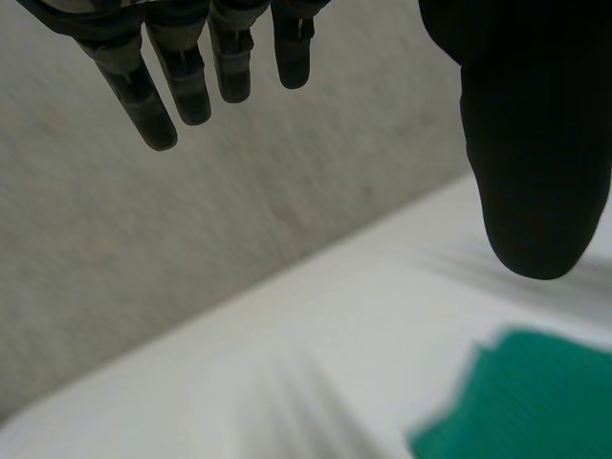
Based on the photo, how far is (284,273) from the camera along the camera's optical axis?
2.406ft

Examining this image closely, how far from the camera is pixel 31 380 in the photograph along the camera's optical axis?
2.065 feet

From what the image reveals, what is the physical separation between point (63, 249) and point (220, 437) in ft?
1.429

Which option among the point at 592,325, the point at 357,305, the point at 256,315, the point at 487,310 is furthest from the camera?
the point at 256,315

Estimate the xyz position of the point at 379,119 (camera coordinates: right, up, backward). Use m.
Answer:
(0.148, 0.232, -0.765)

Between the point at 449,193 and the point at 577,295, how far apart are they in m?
0.430

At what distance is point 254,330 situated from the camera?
1.858ft

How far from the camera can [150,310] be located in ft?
2.219

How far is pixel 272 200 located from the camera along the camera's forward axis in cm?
71.9

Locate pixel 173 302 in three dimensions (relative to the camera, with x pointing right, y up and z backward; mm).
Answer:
(-245, -129, -688)

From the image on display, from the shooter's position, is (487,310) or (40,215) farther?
(40,215)

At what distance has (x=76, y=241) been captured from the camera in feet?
2.041

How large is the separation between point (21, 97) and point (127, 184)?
193mm

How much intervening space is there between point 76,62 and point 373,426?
0.659m

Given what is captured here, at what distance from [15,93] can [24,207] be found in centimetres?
17.5

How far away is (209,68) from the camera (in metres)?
0.646

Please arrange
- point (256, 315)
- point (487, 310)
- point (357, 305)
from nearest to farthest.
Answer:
point (487, 310) → point (357, 305) → point (256, 315)

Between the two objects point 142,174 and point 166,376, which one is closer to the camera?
point 166,376

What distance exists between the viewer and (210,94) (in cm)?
65.4

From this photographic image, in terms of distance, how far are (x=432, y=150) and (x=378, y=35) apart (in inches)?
10.30

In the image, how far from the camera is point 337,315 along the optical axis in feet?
1.685

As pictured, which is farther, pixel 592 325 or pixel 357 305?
pixel 357 305

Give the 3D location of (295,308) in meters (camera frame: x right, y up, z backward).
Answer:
(-0.017, -0.117, -0.580)
